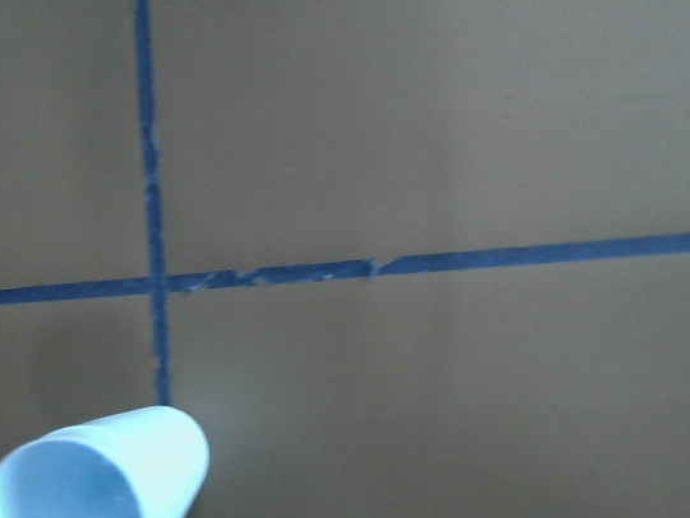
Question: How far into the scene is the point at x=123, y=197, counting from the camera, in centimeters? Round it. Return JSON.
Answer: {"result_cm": 34}

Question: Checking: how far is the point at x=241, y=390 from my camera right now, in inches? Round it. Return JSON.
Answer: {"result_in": 13}

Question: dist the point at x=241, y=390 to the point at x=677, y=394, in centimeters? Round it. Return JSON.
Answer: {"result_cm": 23}

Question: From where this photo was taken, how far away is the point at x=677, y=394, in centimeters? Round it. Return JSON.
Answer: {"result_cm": 31}

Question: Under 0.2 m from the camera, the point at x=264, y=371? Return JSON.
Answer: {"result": false}

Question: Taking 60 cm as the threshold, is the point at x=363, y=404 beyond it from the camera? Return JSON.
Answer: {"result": false}

